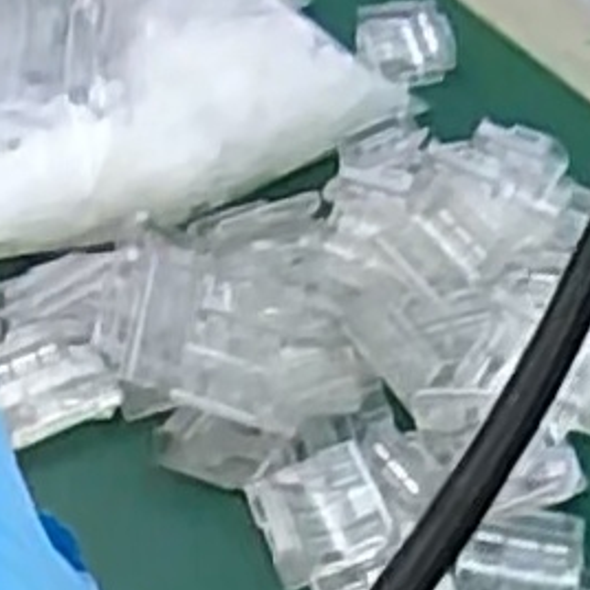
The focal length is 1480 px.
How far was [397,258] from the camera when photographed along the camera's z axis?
0.354 meters

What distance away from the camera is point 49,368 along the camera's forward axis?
1.115 ft

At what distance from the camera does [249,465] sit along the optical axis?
12.73 inches

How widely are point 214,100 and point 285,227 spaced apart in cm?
5.7

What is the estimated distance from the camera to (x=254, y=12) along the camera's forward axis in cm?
43.4

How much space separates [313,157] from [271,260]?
7.2 cm

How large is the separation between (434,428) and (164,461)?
5.9 centimetres

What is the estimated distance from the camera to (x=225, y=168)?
40.3 cm

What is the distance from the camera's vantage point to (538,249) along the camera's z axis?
0.366 m

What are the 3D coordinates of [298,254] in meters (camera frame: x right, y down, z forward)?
(0.001, -0.010, 0.364)

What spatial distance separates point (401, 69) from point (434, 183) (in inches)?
3.96

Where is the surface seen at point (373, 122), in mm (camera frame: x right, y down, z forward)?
(22, -49, 418)

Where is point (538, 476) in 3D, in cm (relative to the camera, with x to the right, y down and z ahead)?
(4.9, 3.7, 30.6)

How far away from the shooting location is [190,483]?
0.321m

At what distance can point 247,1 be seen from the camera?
436 millimetres

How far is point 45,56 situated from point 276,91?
0.087m

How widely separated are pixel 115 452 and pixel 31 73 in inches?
6.76

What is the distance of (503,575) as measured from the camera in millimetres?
290
